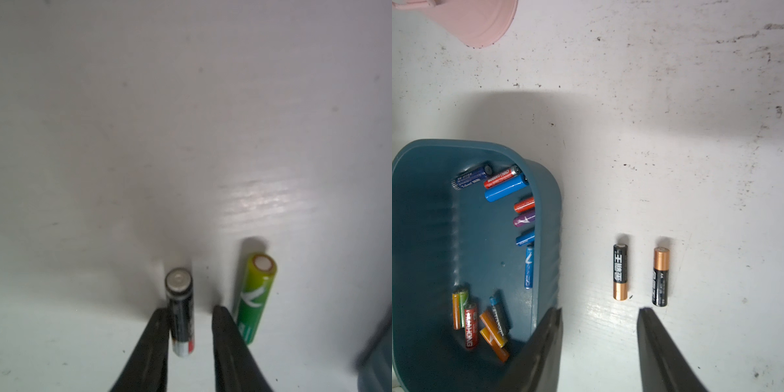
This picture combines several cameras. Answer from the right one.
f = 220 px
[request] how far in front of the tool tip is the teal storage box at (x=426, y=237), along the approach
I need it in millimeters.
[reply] 134 millimeters
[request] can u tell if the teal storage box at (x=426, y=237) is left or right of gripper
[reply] left
